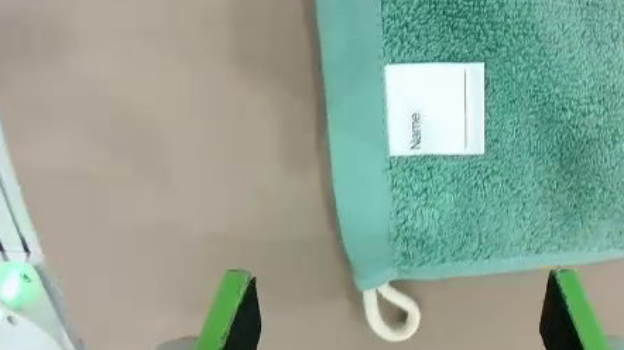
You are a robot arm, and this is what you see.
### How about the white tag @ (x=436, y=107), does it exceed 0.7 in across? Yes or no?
yes

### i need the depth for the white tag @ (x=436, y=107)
6.4 in

